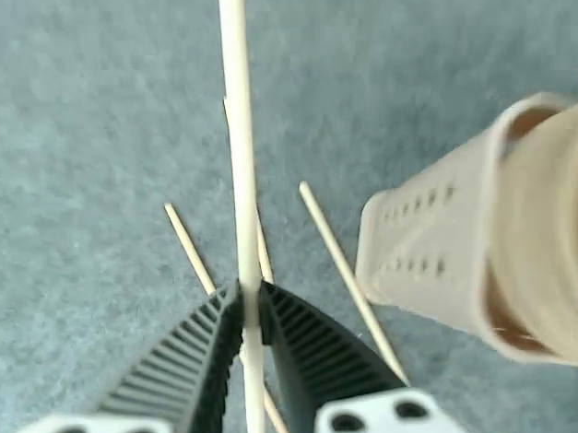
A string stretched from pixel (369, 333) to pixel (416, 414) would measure 20 centimetres.
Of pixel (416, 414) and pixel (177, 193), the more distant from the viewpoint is pixel (177, 193).
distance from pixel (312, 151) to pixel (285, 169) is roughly 2 centimetres
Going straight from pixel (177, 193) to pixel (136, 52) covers 10 centimetres.
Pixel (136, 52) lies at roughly 28 centimetres from the camera.
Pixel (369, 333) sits 27 centimetres from the camera.
